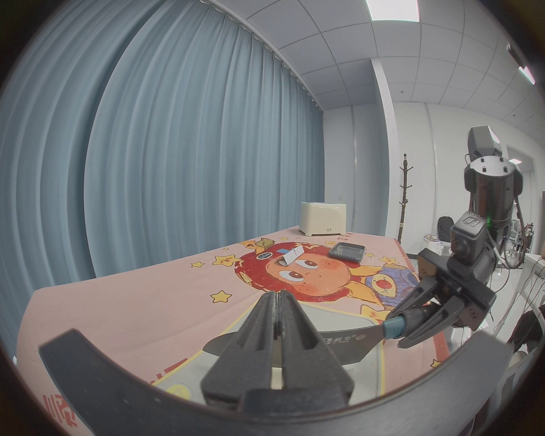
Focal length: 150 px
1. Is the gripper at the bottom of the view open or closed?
It looks closed.
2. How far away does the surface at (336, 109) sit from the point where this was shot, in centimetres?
242
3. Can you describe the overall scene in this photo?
A table with a pink cartoon-patterned cloth stands in a room with blue curtains along one side and white walls. A robot arm on the right holds a knife over the table, while another gripper is seen up close at the bottom. A cream-coloured appliance and a dark tray sit farther back on the table.
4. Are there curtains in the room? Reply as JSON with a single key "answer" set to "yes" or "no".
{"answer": "yes"}
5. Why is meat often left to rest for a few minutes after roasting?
Resting helps the meat keep its juices when it is sliced.
